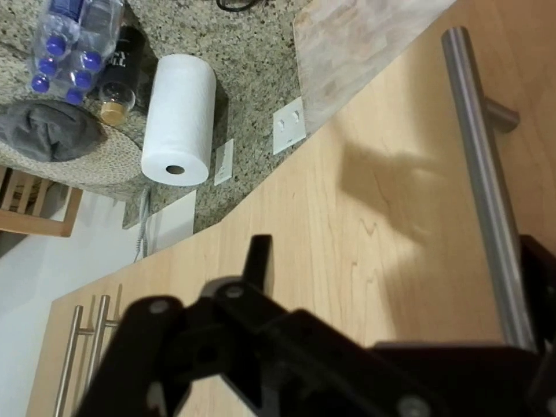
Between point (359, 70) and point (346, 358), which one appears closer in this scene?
point (346, 358)

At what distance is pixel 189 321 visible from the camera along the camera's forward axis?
0.113 metres

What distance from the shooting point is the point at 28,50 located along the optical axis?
3.148 feet

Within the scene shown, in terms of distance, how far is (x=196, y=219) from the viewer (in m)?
1.152

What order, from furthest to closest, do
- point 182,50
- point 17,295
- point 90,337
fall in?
point 17,295, point 182,50, point 90,337

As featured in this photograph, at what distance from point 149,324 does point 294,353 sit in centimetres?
3.8

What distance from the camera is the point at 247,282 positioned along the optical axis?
0.120m

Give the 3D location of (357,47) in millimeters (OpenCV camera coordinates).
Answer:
(150, -303, 788)

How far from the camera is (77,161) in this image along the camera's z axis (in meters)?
1.283

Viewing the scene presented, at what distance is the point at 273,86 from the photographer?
1054 mm

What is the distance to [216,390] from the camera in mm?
421

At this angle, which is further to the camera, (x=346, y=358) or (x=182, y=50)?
(x=182, y=50)

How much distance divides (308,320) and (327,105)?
75.9cm

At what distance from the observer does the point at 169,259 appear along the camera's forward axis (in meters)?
0.575

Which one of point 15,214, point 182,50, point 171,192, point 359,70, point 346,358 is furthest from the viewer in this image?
point 15,214

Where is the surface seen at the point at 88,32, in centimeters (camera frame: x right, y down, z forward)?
(-35.8, -33.5, 84.2)

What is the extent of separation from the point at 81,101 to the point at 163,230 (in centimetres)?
42.2

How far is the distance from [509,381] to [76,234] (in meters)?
1.978

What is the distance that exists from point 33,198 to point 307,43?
122.2cm

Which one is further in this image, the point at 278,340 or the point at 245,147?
the point at 245,147

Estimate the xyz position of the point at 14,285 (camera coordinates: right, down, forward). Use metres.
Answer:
(-1.354, 0.398, 2.313)

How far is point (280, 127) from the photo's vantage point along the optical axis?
98.4 centimetres

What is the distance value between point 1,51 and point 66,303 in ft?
1.769
